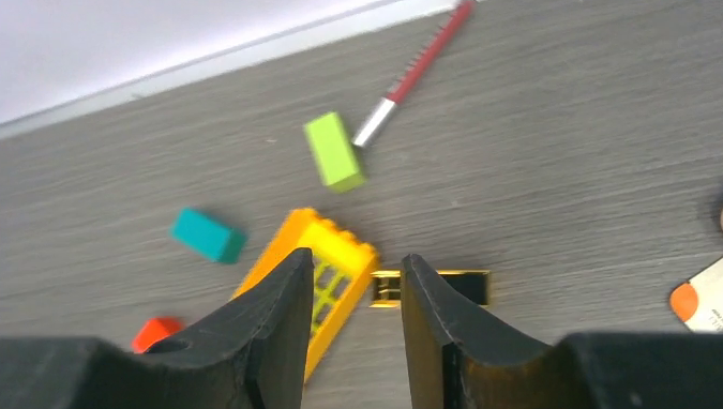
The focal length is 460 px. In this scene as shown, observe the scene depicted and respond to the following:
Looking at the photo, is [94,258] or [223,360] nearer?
[223,360]

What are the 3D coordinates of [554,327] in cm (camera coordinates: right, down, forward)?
(11.5, 7.3, 27.4)

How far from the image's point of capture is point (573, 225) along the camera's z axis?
0.925 ft

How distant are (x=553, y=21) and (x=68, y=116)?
0.437 metres

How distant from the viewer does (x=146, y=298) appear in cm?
37.2

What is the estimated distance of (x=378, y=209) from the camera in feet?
1.065

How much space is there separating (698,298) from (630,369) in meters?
0.278

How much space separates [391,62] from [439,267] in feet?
0.511

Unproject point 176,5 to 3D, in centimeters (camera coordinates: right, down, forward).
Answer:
(-14.1, -15.2, 35.3)

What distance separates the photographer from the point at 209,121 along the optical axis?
38.8 cm

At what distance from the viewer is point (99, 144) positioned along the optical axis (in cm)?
42.5

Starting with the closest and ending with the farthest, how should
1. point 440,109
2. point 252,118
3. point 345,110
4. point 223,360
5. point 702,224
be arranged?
point 223,360
point 702,224
point 440,109
point 345,110
point 252,118

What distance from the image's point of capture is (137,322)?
1.212 feet

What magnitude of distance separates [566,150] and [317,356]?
207mm

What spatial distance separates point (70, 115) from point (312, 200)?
0.279 m

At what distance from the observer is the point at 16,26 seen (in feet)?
1.184

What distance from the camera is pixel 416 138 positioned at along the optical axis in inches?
12.84

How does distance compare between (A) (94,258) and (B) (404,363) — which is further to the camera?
(A) (94,258)

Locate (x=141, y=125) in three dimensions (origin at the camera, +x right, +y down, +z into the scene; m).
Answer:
(-0.195, -0.070, 0.412)

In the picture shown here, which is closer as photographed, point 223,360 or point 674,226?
point 223,360

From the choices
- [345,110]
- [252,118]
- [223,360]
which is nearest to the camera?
[223,360]

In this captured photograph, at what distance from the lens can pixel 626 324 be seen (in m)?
0.262

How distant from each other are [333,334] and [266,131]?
0.167 metres
